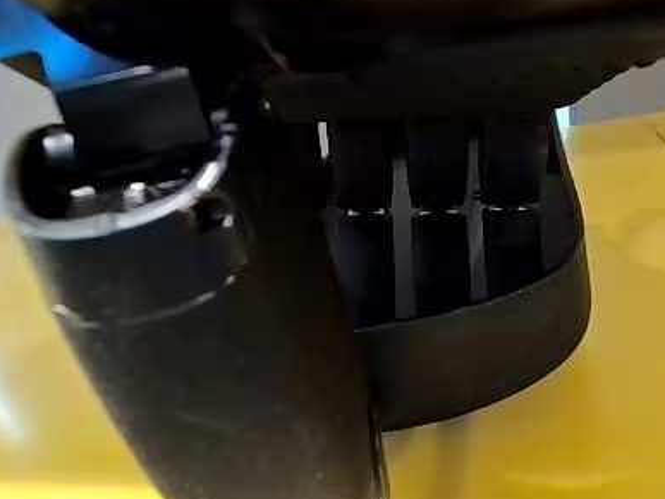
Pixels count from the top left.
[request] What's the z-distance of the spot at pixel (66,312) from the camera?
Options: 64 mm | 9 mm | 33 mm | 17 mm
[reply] 64 mm
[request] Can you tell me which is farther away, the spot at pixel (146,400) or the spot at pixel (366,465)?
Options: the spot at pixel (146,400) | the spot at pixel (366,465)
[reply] the spot at pixel (366,465)
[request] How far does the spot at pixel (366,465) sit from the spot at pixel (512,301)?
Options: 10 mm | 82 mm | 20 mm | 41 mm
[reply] 41 mm
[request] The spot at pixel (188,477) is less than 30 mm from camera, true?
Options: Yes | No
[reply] No
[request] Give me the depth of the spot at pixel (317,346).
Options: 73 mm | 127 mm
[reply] 73 mm
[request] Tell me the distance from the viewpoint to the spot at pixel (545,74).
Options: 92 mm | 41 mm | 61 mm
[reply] 61 mm
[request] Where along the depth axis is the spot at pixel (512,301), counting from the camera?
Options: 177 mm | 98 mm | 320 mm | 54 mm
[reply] 98 mm
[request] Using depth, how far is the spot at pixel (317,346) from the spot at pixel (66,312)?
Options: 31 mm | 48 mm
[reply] 31 mm
